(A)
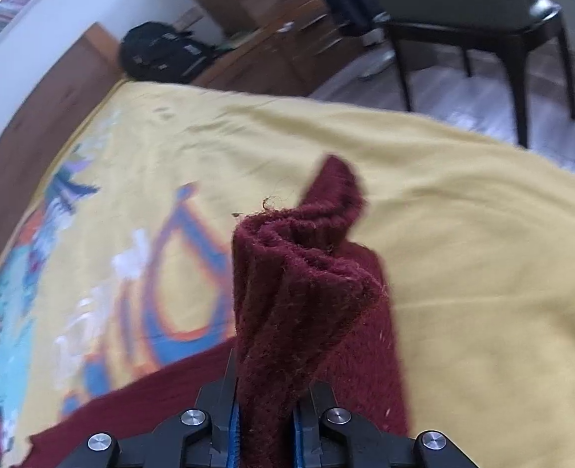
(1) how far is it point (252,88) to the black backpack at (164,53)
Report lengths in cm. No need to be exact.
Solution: 44
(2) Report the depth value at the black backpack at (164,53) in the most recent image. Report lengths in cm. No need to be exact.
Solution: 115
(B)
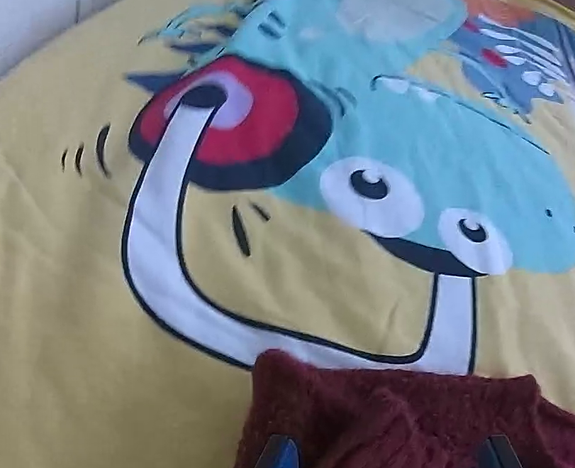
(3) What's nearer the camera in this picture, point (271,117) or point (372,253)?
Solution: point (372,253)
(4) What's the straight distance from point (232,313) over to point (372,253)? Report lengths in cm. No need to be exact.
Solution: 11
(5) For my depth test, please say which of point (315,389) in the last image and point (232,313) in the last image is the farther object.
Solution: point (232,313) in the last image
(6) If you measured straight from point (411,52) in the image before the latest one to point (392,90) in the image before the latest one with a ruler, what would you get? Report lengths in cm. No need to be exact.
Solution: 23
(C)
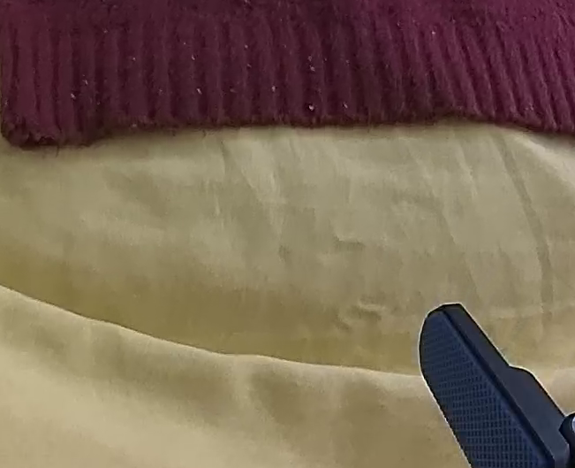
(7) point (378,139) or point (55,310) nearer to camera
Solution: point (55,310)
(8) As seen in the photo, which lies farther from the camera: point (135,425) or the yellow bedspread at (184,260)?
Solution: yellow bedspread at (184,260)
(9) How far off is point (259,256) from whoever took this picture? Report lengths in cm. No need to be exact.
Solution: 24
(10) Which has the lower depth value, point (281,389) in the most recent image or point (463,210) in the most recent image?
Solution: point (281,389) in the most recent image
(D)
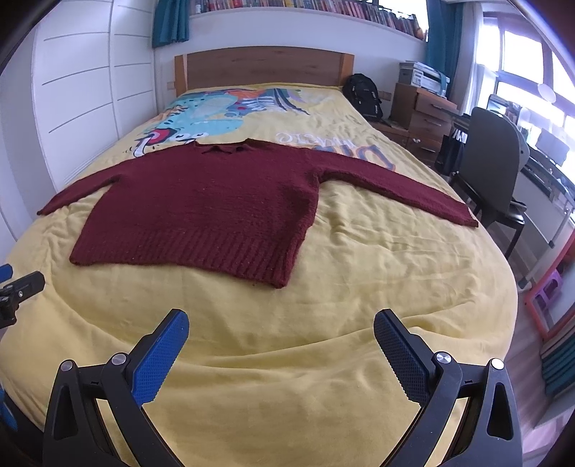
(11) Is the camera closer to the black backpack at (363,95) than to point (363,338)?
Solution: No
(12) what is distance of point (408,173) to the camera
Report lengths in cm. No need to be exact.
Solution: 56
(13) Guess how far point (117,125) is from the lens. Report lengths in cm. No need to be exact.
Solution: 113
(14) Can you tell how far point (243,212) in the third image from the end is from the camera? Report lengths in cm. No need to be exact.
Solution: 31
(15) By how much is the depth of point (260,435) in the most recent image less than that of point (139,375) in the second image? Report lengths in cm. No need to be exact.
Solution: 10
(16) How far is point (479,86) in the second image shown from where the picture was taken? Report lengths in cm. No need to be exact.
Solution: 59
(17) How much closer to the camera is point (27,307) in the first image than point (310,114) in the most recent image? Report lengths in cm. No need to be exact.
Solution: 40
